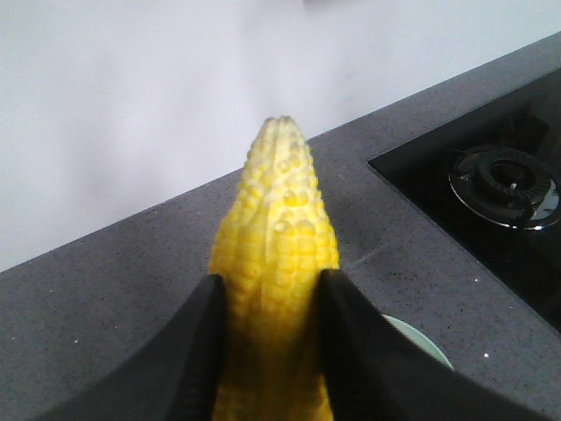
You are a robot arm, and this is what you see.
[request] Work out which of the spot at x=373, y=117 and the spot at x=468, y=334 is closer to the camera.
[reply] spot at x=468, y=334
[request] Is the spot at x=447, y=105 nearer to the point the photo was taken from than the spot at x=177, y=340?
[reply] no
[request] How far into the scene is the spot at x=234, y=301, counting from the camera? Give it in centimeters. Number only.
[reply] 10.6
